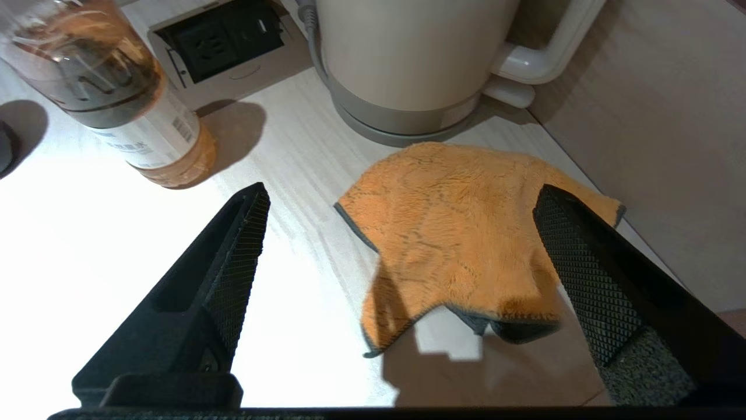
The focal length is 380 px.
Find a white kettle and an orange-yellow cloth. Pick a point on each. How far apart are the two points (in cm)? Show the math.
White kettle: at (415, 53), depth: about 23.3 cm
Orange-yellow cloth: at (439, 205), depth: about 23.9 cm
Offset in the image plane: about 9.6 cm
Depth offset = 23.9 - 23.3 = 0.6 cm
Total distance = sqrt(offset in the image plane^2 + depth offset^2) = sqrt(9.6^2 + 0.6^2) = 9.6 cm
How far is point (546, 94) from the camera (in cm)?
29.9
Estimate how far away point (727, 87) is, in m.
0.19
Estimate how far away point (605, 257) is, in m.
0.09
